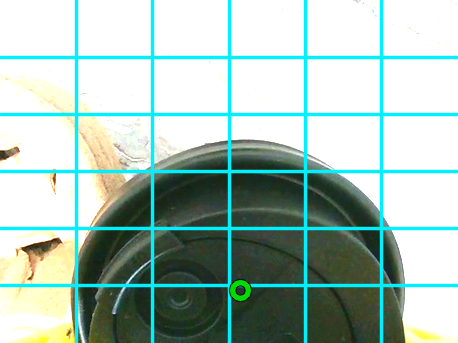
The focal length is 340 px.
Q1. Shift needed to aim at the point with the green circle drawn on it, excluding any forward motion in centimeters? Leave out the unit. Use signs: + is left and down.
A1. -0.2, -2.6

